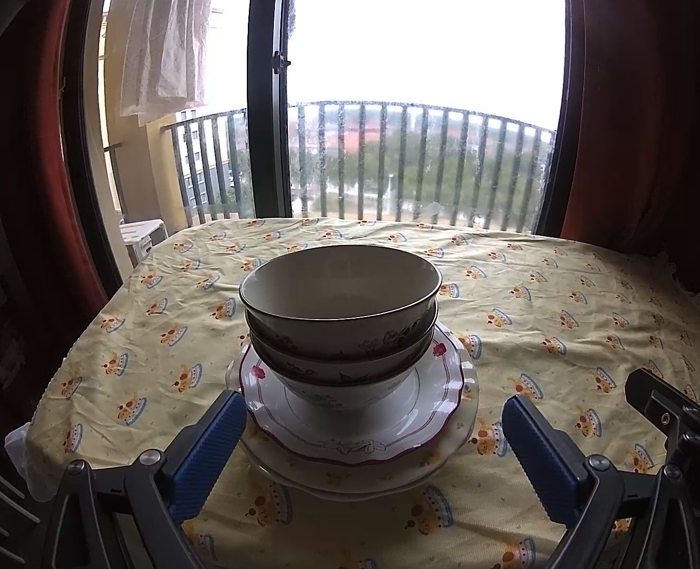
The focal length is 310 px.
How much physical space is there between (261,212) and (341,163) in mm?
247

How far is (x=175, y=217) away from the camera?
239.6cm

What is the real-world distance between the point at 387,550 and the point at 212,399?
0.202m

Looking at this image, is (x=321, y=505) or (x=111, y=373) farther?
(x=111, y=373)

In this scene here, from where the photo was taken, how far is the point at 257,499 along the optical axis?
18.2 cm

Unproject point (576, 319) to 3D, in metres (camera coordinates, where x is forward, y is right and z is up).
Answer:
(0.355, 0.324, -0.045)

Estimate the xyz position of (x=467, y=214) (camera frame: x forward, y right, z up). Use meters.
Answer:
(0.790, 0.319, 0.198)

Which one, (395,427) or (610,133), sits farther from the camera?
(610,133)

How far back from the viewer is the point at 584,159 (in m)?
0.508

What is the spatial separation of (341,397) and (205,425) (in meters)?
0.096

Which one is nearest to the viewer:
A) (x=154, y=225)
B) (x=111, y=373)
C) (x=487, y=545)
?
(x=487, y=545)

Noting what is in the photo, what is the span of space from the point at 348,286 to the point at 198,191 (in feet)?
8.544

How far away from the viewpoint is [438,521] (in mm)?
167

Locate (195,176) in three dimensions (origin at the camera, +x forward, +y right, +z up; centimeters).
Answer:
(227.3, -132.4, 92.8)

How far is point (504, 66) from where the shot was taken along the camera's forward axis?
1.824 feet

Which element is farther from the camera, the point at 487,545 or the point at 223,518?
the point at 223,518

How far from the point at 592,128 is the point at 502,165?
0.275 meters

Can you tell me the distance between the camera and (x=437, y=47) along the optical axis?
1.855 feet

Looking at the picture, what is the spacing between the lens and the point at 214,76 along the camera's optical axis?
1185 mm

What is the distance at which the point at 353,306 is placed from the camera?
0.789 feet

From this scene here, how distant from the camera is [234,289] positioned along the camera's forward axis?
0.415 metres

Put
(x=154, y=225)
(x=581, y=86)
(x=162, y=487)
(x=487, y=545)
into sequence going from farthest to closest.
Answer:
(x=154, y=225), (x=581, y=86), (x=487, y=545), (x=162, y=487)

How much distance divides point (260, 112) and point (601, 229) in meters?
0.870
